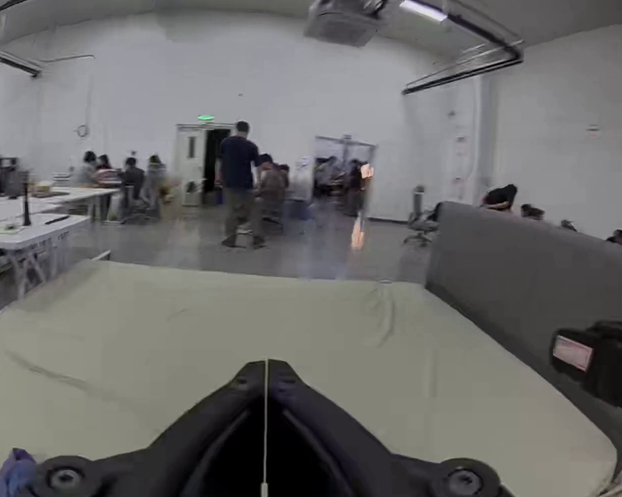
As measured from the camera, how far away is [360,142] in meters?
7.247

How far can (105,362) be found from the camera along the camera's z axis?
23.98 inches

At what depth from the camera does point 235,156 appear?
343.3 cm

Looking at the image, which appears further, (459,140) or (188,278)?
(459,140)

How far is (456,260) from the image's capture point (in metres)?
1.405

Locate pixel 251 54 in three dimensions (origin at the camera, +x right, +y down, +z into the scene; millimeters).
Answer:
(-1331, -4887, 6018)

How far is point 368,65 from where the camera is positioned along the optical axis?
670.3 centimetres

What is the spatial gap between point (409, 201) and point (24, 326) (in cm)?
848.7

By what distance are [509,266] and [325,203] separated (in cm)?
660.4

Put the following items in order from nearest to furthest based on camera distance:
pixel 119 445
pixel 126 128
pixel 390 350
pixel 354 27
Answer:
pixel 119 445 → pixel 390 350 → pixel 354 27 → pixel 126 128

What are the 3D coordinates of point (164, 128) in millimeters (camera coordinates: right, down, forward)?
(-3566, -3003, 6043)

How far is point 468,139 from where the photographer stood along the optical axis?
6.907 m

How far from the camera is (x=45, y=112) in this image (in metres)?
4.952

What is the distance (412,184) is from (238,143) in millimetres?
5922

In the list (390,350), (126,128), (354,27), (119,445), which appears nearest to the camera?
(119,445)

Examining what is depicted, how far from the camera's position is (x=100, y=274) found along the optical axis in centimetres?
112.6

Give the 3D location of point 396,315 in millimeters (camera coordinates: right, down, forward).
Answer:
(384, 296, 1224)

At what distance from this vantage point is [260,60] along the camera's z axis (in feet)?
20.061

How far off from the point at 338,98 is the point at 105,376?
7.656 metres

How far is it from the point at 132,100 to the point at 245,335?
7.512 meters

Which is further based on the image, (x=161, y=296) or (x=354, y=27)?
(x=354, y=27)

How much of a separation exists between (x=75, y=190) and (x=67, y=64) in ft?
22.267

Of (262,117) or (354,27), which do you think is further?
(262,117)
